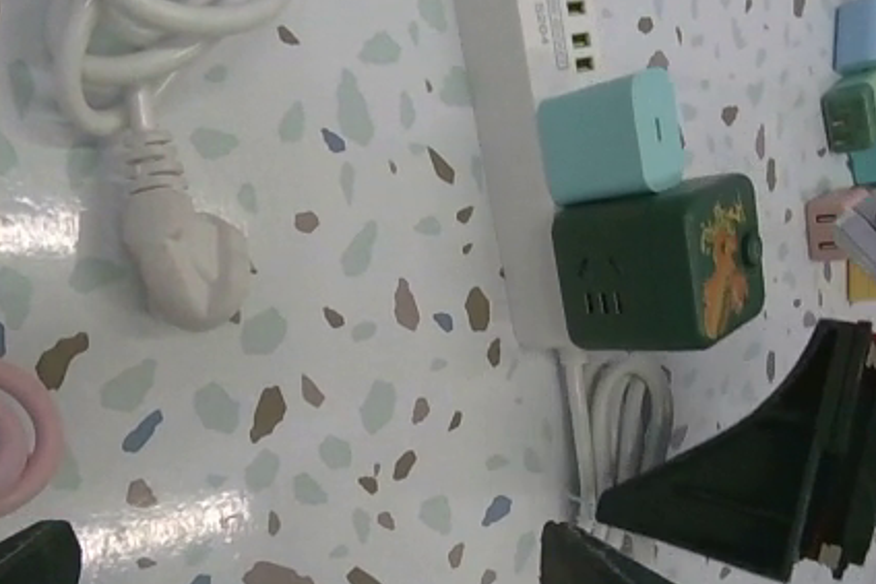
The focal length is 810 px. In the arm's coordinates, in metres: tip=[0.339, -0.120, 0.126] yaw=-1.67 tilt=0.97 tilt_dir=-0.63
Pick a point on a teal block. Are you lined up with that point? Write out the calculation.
Teal block: pixel (610, 137)
Spot straight below the gripper: (86, 467)
Offset right in the picture ≈ 0.170 m
Offset up in the picture ≈ 0.113 m
Picture right, in the arm's axes = (cos(yaw), sin(yaw)) = (cos(-1.67), sin(-1.67)) = (-0.099, -0.995)
Picture up, in the arm's axes = (-sin(yaw), cos(yaw)) = (0.995, -0.099)
Move = offset right × picture right + offset up × picture up = 0.170 × (-0.099, -0.995) + 0.113 × (0.995, -0.099) = (0.096, -0.180) m
New position = tip + move = (0.339, -0.120) + (0.096, -0.180) = (0.435, -0.300) m
Distance to move = √(0.096² + (-0.180)²) = 0.204 m
Lined up (within 0.02 m)? 0.204 ≥ 0.02, so no
